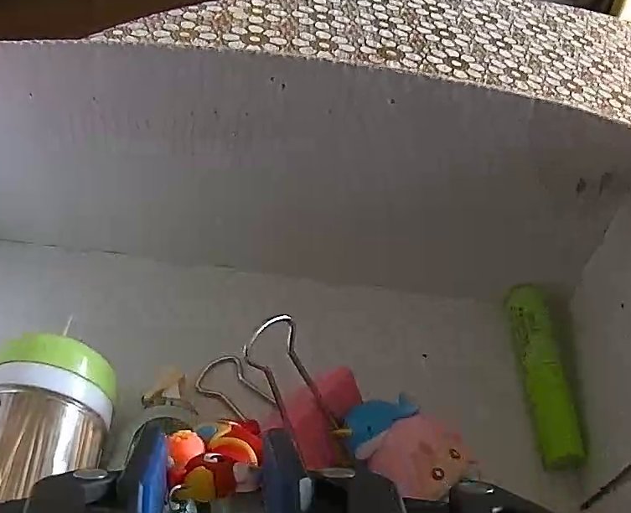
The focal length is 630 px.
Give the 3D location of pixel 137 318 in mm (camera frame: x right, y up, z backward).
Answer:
(-74, -26, -255)

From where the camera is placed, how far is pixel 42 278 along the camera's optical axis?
260 millimetres

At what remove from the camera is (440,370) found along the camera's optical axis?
0.259m

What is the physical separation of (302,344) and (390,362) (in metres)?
0.038

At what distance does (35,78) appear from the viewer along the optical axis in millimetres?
210

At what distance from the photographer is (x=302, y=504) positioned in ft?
0.332

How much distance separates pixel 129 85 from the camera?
0.703ft

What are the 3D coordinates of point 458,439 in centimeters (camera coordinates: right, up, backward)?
(5.0, -6.1, -20.6)

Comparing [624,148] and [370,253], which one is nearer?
[624,148]

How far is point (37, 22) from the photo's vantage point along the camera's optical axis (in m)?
1.360

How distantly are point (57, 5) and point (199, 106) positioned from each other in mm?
1468

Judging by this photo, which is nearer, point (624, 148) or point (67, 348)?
point (67, 348)

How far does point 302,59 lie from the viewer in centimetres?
20.7

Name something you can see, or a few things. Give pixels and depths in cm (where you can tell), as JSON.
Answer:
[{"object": "binder clip", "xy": [318, 404], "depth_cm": 21.2}, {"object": "small orange-red toy keychain", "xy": [218, 455]}]

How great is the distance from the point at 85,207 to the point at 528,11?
465 millimetres

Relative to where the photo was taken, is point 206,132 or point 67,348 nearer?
point 67,348

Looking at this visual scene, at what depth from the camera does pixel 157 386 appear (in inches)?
8.84

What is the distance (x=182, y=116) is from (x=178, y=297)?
0.081 meters
